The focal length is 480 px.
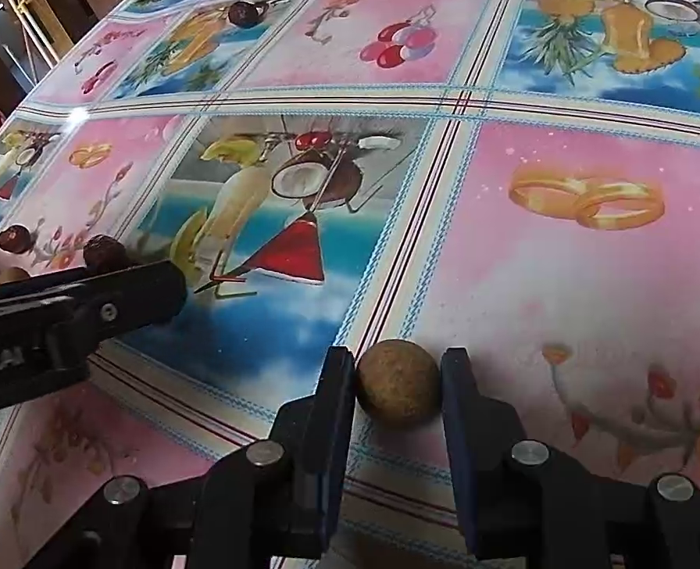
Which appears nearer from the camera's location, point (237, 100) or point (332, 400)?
point (332, 400)

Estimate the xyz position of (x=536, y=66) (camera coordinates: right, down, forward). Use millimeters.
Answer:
(81, -96, 185)

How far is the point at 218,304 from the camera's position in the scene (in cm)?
17.2

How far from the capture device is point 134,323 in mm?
138

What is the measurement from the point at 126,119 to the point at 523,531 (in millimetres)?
313

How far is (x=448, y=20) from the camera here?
225 mm

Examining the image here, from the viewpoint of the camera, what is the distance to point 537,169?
6.16 inches

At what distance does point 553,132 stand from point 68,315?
0.169m

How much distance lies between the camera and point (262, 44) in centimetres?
27.5

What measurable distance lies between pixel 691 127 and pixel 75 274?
252 millimetres

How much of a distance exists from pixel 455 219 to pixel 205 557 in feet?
0.427

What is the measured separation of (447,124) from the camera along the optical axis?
0.182 meters

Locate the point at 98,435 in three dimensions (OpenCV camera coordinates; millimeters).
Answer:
(-95, 58, 158)

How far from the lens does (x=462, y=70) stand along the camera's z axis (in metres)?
0.198

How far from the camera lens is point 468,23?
21.8 cm

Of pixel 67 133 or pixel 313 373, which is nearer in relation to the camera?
pixel 313 373

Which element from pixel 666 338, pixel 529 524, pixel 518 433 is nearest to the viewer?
pixel 529 524

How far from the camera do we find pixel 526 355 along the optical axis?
0.415 ft

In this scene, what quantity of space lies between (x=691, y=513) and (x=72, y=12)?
2360 mm

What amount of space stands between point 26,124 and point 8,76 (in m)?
3.604

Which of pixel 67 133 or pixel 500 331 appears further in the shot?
pixel 67 133

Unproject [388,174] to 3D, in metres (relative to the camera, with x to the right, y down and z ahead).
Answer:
(0.014, -0.041, 0.177)

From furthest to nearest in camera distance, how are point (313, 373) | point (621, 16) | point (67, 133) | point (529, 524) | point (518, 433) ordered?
point (67, 133) → point (621, 16) → point (313, 373) → point (518, 433) → point (529, 524)
